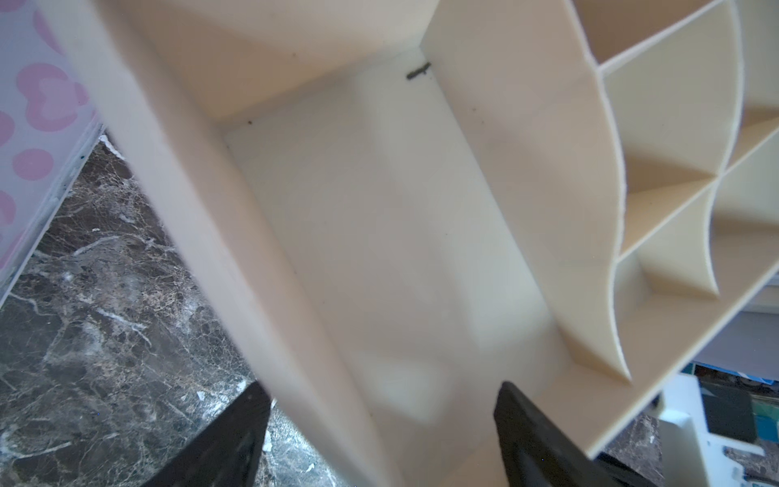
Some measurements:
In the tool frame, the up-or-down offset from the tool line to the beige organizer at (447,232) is four centimetres up.
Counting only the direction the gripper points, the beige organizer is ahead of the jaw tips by four centimetres.
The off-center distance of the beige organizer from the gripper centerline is three centimetres to the right.
